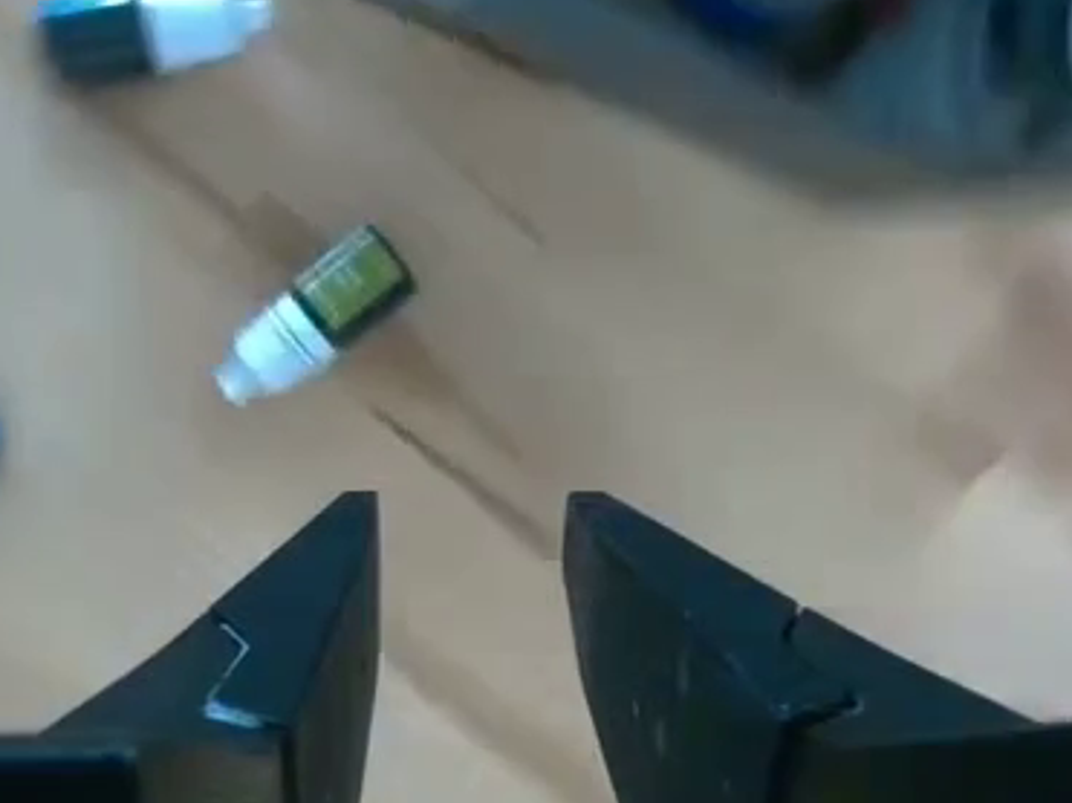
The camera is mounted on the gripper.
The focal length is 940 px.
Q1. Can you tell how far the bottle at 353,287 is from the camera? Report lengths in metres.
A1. 0.199 m

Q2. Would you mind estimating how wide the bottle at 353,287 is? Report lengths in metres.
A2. 0.016 m

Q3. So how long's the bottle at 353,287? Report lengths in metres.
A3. 0.048 m

